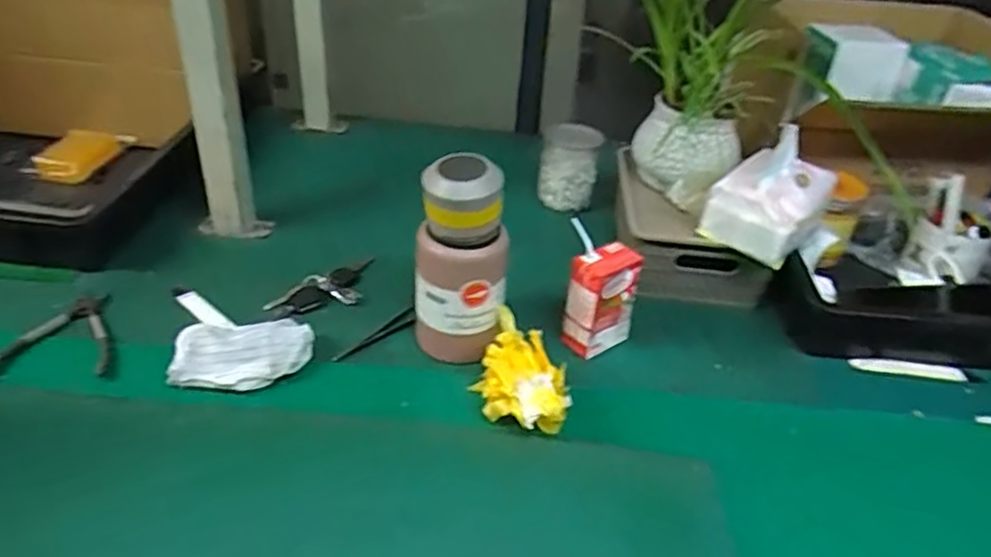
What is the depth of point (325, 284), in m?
0.795
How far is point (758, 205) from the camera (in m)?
0.733
